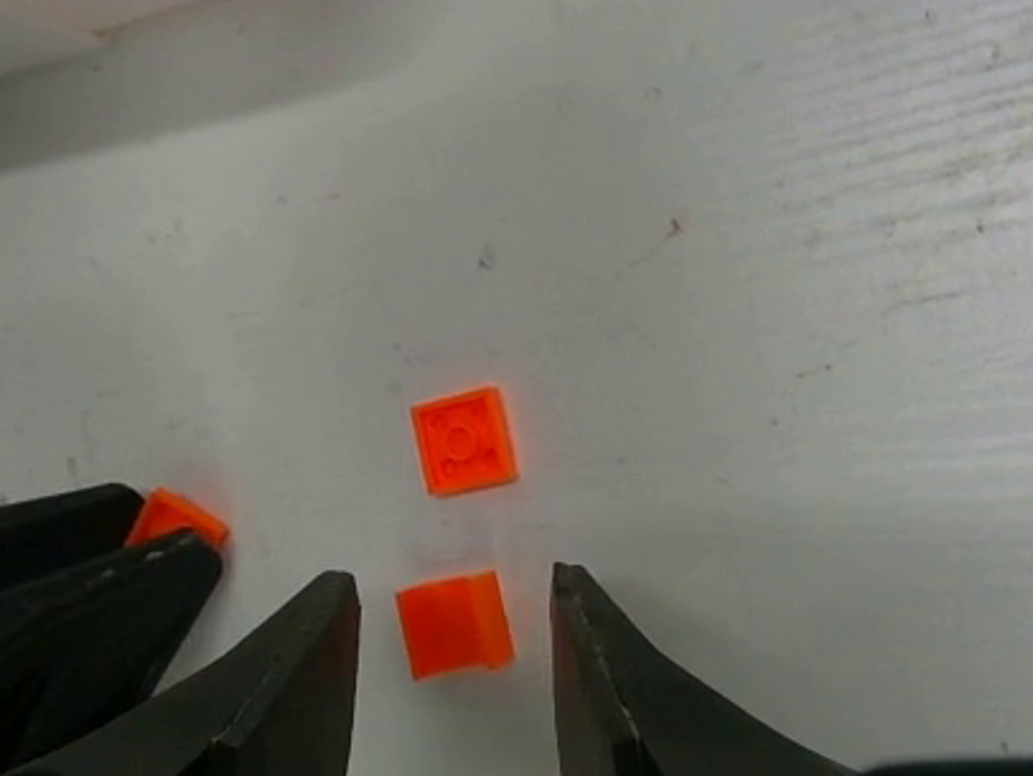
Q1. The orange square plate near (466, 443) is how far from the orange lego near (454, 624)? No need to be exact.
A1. About 3 cm.

